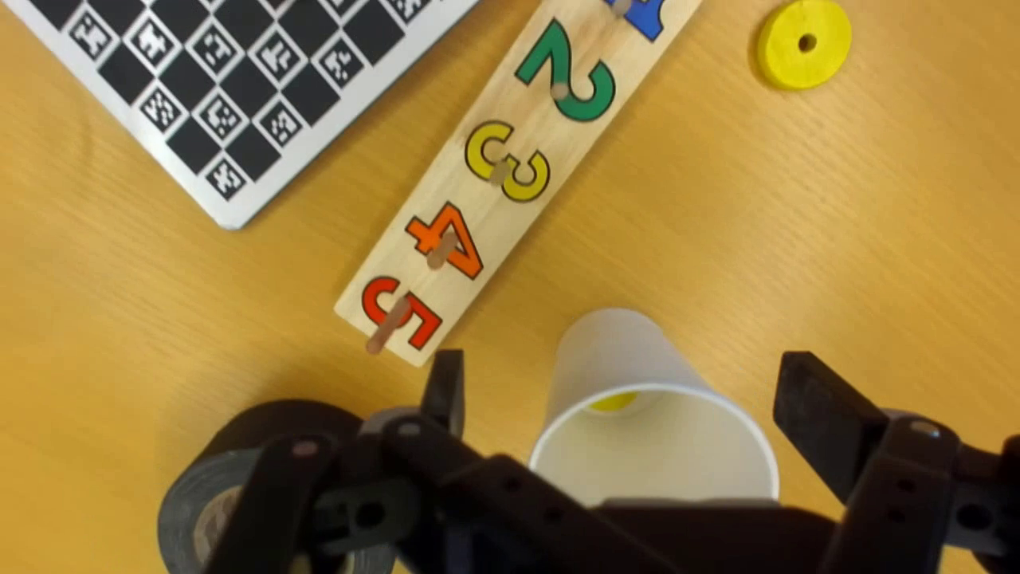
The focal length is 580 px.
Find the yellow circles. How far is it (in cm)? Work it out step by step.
Location: (807, 63)
Edges: (755, 45), (850, 45)
Size in the image = 850 - 755 = 95 px
Actual size ≈ 3.9 cm
Depth = focal length * actual size / size in the image = 580 * 3.9 / 95 = 23.8 cm
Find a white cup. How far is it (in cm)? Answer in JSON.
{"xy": [614, 350], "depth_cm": 23.2}
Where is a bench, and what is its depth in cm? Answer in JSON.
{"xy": [716, 238], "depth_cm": 28.8}
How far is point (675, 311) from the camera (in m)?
0.301
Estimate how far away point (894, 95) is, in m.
0.264
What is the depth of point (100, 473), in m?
0.347
